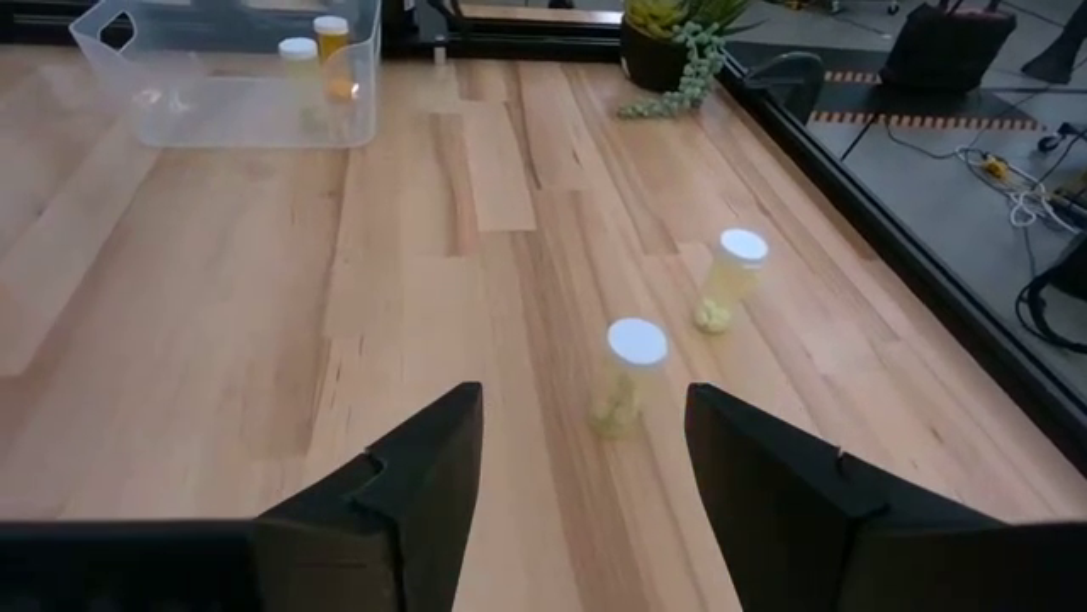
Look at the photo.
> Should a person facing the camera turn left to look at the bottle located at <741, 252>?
yes
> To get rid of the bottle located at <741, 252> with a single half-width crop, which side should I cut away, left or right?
right
